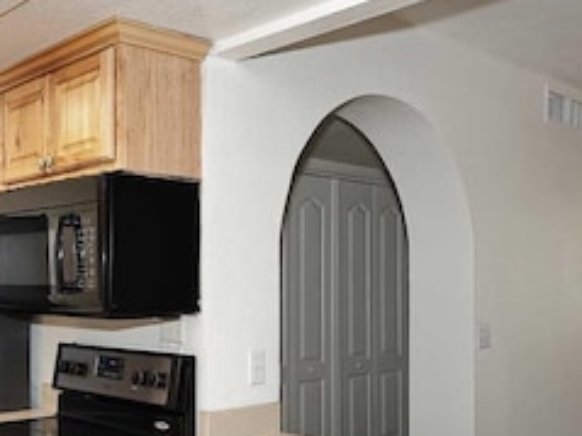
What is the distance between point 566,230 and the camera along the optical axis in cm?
400

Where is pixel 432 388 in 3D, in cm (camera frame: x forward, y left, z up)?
(335, -57, -70)

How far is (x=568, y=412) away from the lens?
388cm

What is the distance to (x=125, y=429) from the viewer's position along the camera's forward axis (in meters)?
2.64

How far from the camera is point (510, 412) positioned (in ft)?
11.4

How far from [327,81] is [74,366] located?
136cm

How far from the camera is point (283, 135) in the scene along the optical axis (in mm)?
2740

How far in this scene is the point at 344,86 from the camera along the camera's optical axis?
2.89 m

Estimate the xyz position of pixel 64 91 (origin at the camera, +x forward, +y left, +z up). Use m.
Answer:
(2.47, 0.70, 0.39)

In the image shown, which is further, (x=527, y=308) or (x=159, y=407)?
(x=527, y=308)

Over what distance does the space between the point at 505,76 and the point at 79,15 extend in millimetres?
2069

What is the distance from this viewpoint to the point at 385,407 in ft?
15.0

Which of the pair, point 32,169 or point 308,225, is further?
point 308,225

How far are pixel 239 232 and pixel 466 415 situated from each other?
4.26ft

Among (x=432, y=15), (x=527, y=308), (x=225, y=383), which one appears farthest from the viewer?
(x=527, y=308)

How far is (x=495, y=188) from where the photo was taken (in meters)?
3.50

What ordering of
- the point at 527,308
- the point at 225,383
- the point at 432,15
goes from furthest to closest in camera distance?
the point at 527,308 > the point at 432,15 > the point at 225,383

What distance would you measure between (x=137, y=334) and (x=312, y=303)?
1487 millimetres

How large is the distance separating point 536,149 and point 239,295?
72.6 inches

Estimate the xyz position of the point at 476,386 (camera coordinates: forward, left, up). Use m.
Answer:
(3.25, -0.72, -0.67)

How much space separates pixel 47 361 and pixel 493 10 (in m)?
2.10

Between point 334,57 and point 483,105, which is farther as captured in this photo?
point 483,105

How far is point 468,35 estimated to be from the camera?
3.23 m
